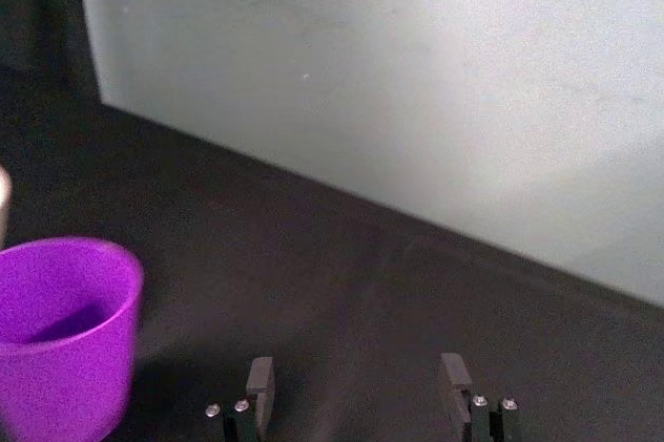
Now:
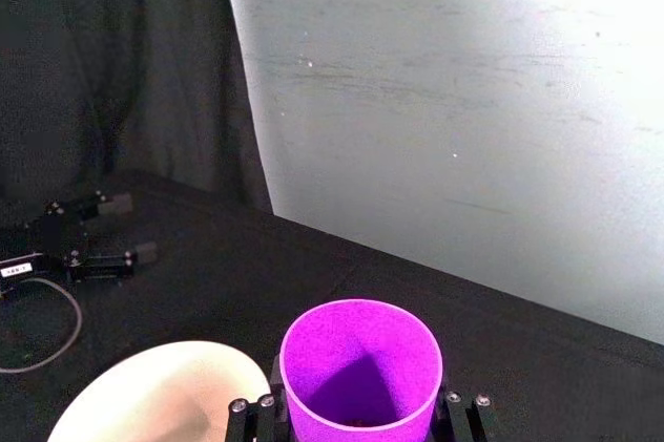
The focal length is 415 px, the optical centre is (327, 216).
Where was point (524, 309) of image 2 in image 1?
[342, 195]
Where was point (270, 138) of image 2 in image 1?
[109, 37]
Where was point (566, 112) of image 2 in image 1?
[407, 41]
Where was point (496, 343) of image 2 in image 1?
[309, 218]
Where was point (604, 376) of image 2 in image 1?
[400, 245]
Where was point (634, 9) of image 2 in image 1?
out of view
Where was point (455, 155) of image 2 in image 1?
[306, 76]
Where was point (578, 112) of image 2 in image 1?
[416, 42]
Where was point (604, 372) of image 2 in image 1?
[400, 243]
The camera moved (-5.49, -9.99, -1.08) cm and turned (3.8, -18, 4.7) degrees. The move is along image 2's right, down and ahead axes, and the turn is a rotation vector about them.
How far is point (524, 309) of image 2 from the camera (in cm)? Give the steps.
In image 1: (342, 195)
Lens distortion: small
Without the rotation = (342, 195) rotated by (-3.8, 18, -4.7) degrees = (478, 215)
Parallax in y = 215 - 309 = -94 px
Pixels from centre = 215 - 216 = -1 px
Depth = (focal length × move down - pixels from centre × move ahead) / parallax = (415 × (-9.99) - (-1) × (-1.08)) / (-94) = (-4145.85 - 1.08) / (-94) = -4146.93 / (-94) = 44.1 cm
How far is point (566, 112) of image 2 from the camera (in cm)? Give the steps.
In image 1: (407, 41)
Lens distortion: small
Without the rotation = (407, 41) rotated by (-3.8, 18, -4.7) degrees = (536, 43)
Parallax in y = 43 - 112 = -69 px
Pixels from centre = 43 - 216 = -173 px
Depth = (focal length × move down - pixels from centre × move ahead) / parallax = (415 × (-9.99) - (-173) × (-1.08)) / (-69) = (-4145.85 - 186.84) / (-69) = -4332.69 / (-69) = 62.8 cm
